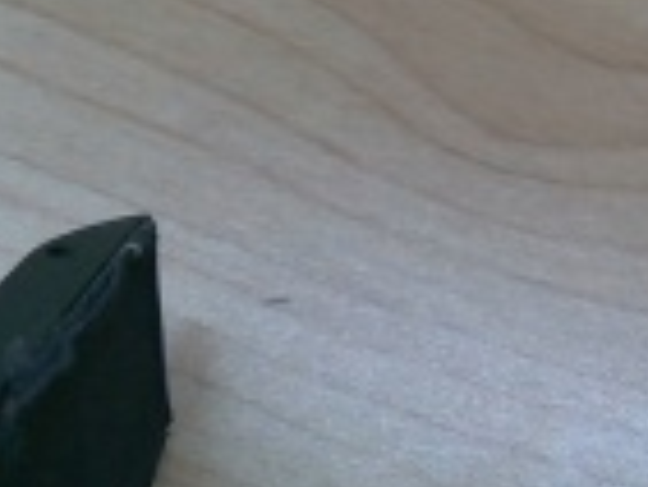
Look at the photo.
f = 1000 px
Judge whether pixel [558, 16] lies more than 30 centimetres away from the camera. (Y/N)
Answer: N
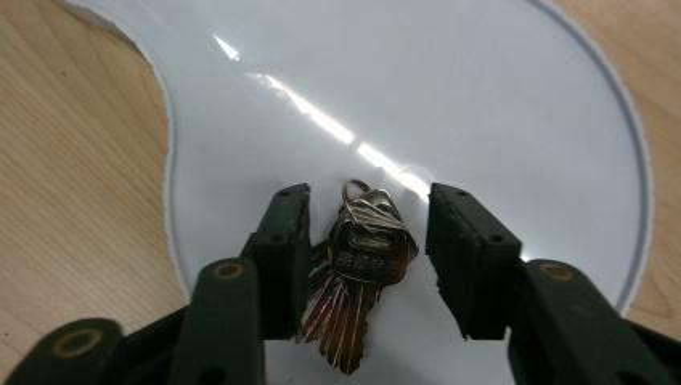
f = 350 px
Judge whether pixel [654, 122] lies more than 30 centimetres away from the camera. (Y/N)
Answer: N
